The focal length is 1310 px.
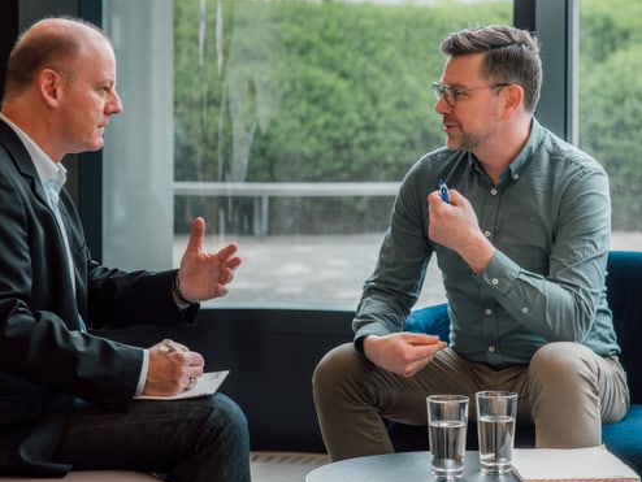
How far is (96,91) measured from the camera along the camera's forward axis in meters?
2.47

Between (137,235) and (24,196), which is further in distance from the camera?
(137,235)

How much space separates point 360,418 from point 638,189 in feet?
5.42

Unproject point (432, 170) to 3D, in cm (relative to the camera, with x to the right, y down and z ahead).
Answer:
(27, -17, 314)

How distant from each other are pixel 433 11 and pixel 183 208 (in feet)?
3.54

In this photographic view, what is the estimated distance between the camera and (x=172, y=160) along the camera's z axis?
4490mm

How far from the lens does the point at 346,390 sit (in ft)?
9.26

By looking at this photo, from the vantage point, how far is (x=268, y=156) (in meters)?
4.44

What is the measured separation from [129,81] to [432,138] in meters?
1.04

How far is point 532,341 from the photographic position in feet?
9.60

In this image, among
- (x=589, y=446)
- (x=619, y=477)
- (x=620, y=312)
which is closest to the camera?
(x=619, y=477)

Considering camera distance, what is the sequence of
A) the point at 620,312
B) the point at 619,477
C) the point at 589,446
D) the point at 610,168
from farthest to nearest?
1. the point at 610,168
2. the point at 620,312
3. the point at 589,446
4. the point at 619,477

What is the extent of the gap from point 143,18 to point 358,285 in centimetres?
116

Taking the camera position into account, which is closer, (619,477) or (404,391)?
(619,477)

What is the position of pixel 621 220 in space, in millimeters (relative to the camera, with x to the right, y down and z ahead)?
(946, -65, 4116)

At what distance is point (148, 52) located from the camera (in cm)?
443

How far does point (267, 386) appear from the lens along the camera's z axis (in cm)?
436

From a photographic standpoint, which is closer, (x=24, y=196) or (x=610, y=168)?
(x=24, y=196)

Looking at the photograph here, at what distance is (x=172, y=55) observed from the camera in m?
4.44

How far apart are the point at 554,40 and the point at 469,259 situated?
153cm

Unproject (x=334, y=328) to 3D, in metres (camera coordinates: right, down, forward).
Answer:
(0.04, 0.29, 4.30)

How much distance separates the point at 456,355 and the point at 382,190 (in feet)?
4.79

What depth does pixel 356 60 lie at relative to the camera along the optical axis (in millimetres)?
4368
